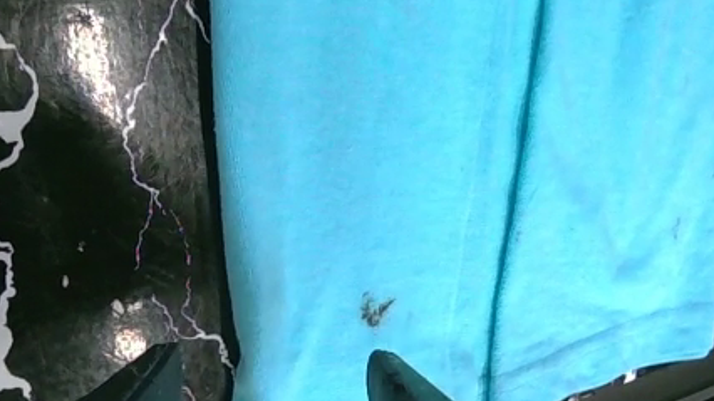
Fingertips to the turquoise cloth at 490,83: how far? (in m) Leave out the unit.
0.107
